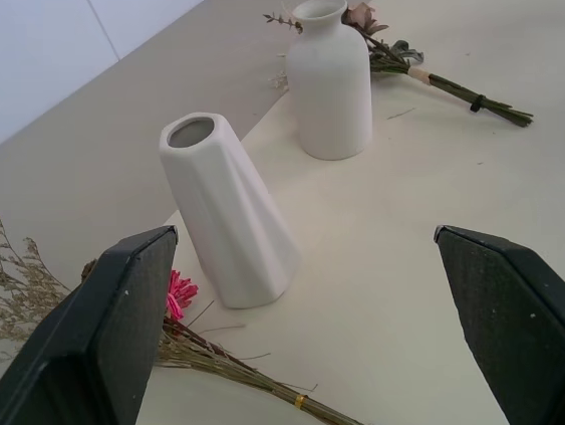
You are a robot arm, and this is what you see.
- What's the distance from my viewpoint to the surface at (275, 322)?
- ~294 millimetres.
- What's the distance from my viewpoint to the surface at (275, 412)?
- ~251 millimetres.
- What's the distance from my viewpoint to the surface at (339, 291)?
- ~300 millimetres.
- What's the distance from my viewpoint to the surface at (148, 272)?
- ~81 millimetres.
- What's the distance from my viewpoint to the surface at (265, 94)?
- ~522 millimetres.
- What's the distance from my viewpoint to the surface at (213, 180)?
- ~230 millimetres.
